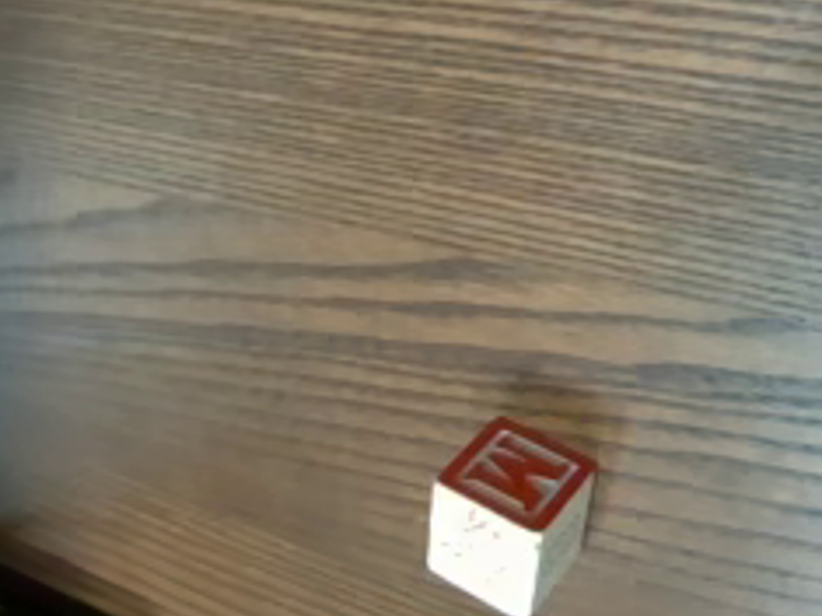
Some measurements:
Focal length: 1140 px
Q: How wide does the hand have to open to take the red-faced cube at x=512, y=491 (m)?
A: 0.038 m
